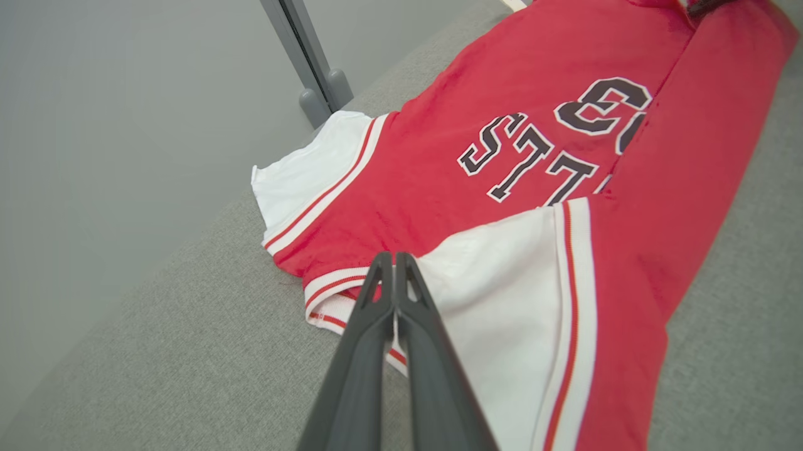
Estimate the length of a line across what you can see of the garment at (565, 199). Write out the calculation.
Real span ≈ 30.2 cm
Endpoints: (333, 114), (706, 252)
Span in the image = √((706 - 333)² + (252 - 114)²) = 398 px
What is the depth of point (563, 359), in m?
0.15
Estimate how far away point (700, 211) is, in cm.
17.0
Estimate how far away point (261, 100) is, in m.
0.53
